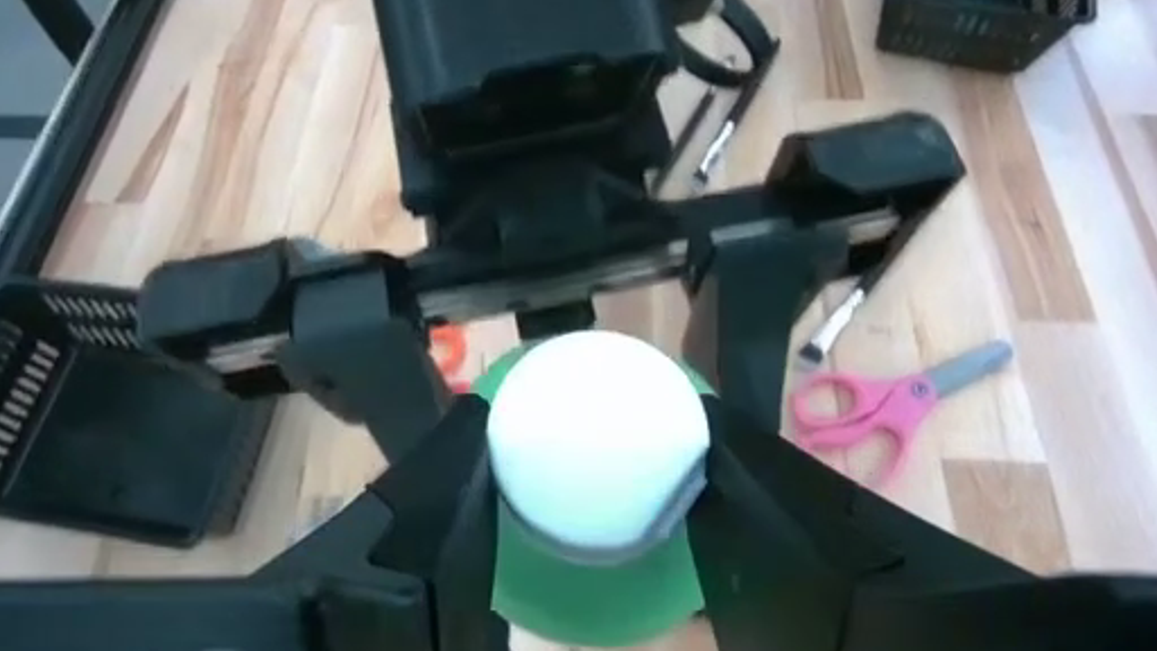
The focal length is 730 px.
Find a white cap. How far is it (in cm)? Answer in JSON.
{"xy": [597, 410], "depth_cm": 8.5}
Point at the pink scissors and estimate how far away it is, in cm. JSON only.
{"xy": [889, 403], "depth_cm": 34.5}
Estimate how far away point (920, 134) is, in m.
0.153
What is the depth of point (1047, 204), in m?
0.392
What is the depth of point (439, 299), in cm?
17.2
